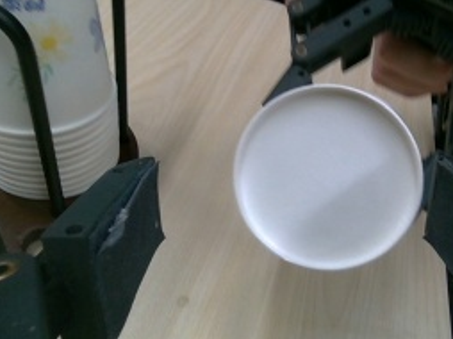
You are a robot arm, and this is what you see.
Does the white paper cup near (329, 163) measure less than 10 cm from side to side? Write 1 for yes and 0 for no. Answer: 1
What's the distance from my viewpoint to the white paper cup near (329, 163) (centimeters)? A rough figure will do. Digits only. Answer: 11
